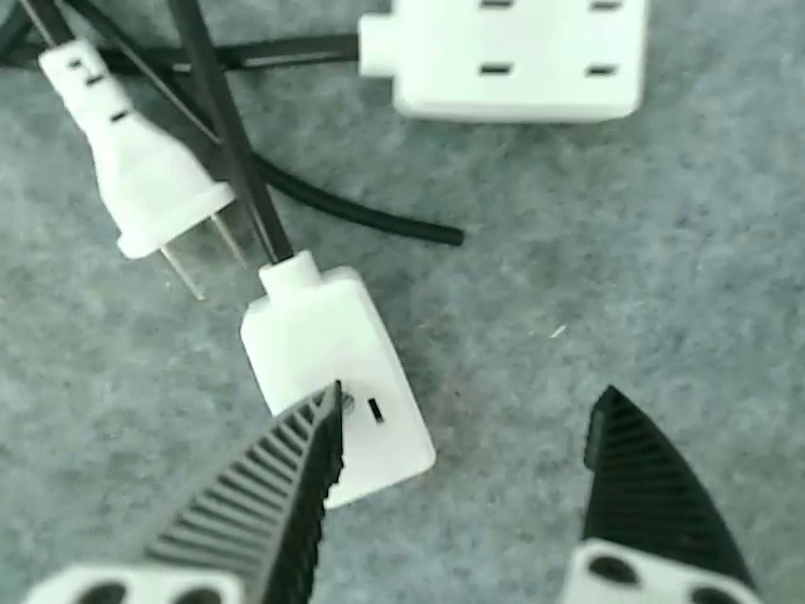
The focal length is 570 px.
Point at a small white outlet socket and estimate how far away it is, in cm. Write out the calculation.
Location: (330, 359)
Edges: (283, 262), (378, 490)
Span in the image = sqrt((378 - 283)**2 + (490 - 262)**2) = 247 px
Actual span ~ 5.7 cm
Depth = focal length * actual span / span in the image = 570 * 5.7 / 247 = 13.2 cm
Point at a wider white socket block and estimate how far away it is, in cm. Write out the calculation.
Location: (503, 52)
Edges: (359, 61), (645, 61)
Span in the image = 645 - 359 = 286 px
Actual span ~ 5.9 cm
Depth = focal length * actual span / span in the image = 570 * 5.9 / 286 = 11.8 cm
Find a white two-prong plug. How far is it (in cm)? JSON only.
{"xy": [142, 176], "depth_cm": 11.2}
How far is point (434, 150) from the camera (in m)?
0.133
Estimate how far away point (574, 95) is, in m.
0.115
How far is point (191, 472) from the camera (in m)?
0.142
